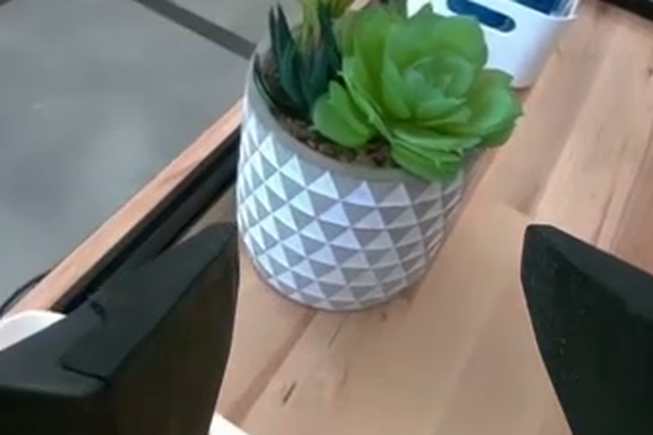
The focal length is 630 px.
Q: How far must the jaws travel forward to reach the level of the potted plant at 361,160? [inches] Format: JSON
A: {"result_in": 7.4}
